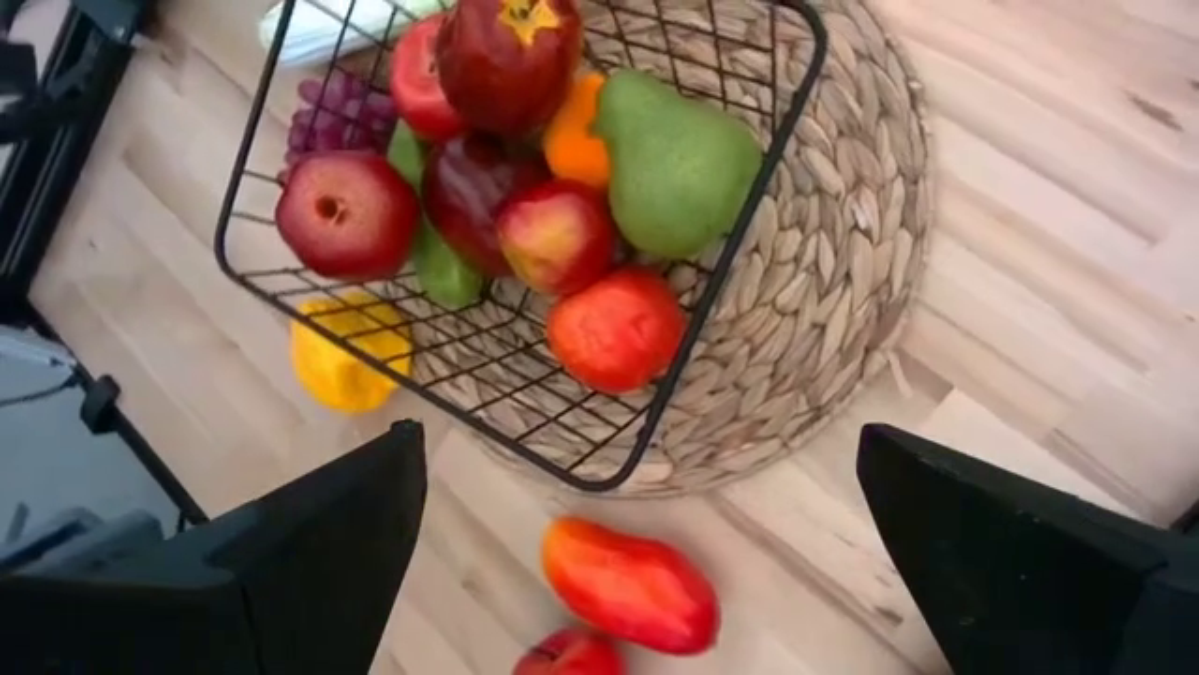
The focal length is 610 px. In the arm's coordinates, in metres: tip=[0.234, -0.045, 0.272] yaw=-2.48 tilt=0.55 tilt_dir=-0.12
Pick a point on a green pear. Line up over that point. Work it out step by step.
Green pear: at (684, 150)
Where the gripper would land: (795, 379)
Error right in the picture: about -0.040 m
Error up in the picture: about 0.110 m
Picture right, in the arm's axes = (cos(yaw), sin(yaw)) = (cos(-2.48), sin(-2.48)) = (-0.789, -0.614)
Picture up, in the arm's axes = (-sin(yaw), cos(yaw)) = (0.614, -0.789)
Move = error right * picture right + error up * picture up = -0.040 * (-0.789, -0.614) + 0.110 * (0.614, -0.789) = (0.099, -0.062) m
New position = tip + move = (0.234, -0.045) + (0.099, -0.062) = (0.333, -0.107) m
Distance to move = sqrt(0.099^2 + (-0.062)^2) = 0.117 m
Lined up to begin with (within 0.02 m)? 0.117 >= 0.02, so no
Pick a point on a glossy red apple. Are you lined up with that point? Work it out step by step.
Glossy red apple: at (555, 216)
Where the gripper would land: (795, 379)
Error right in the picture: about -0.108 m
Error up in the picture: about 0.086 m
Picture right, in the arm's axes = (cos(yaw), sin(yaw)) = (cos(-2.48), sin(-2.48)) = (-0.789, -0.614)
Picture up, in the arm's axes = (-sin(yaw), cos(yaw)) = (0.614, -0.789)
Move = error right * picture right + error up * picture up = -0.108 * (-0.789, -0.614) + 0.086 * (0.614, -0.789) = (0.138, -0.002) m
New position = tip + move = (0.234, -0.045) + (0.138, -0.002) = (0.372, -0.047) m
Distance to move = sqrt(0.138^2 + (-0.002)^2) = 0.138 m
Lined up (within 0.02 m)? 0.138 >= 0.02, so no
